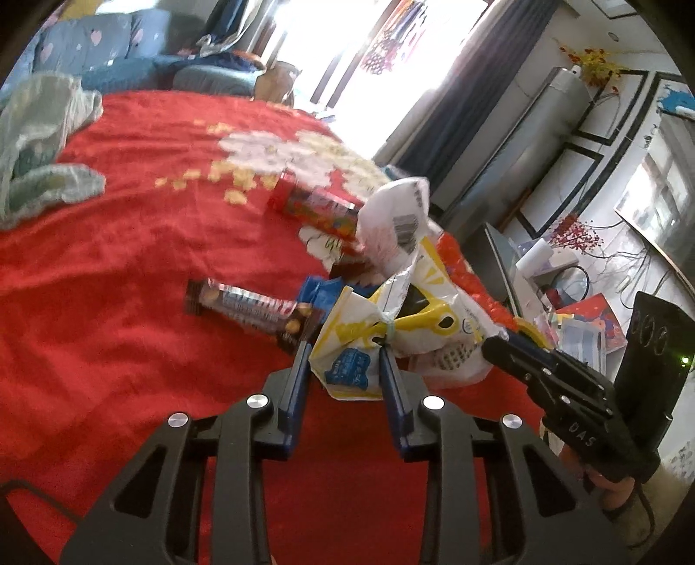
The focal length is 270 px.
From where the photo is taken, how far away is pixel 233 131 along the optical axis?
0.32 meters

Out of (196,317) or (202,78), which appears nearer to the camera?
(196,317)

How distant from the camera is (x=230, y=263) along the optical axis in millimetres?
172

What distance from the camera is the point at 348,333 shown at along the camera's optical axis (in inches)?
4.40

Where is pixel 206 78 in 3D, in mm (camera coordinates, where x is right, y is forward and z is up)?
(-896, 1150, 1326)

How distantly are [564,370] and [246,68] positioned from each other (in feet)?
7.74

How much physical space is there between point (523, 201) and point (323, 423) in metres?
2.21

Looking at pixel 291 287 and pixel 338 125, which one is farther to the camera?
pixel 338 125

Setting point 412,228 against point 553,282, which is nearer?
point 412,228

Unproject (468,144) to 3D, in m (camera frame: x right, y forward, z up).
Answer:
(0.977, 1.752, 1.125)

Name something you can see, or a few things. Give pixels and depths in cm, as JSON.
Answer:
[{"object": "red box", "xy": [313, 207], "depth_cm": 23.6}, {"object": "brown candy-bar wrapper", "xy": [248, 307], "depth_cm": 13.6}, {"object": "red bedspread", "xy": [130, 270], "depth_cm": 12.4}, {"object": "yellow-and-white snack bag", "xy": [361, 348], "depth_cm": 11.3}, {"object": "white plastic bag", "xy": [395, 213], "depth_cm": 18.0}]

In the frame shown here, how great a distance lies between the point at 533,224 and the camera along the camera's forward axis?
1.49 meters

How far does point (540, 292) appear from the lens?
101.7 centimetres

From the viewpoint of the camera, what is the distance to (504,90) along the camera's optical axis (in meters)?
1.36

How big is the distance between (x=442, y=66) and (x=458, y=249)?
2045 millimetres

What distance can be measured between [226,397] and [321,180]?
11.02 inches

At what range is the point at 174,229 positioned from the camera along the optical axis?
6.34 inches

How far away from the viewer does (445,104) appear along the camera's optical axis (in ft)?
5.13
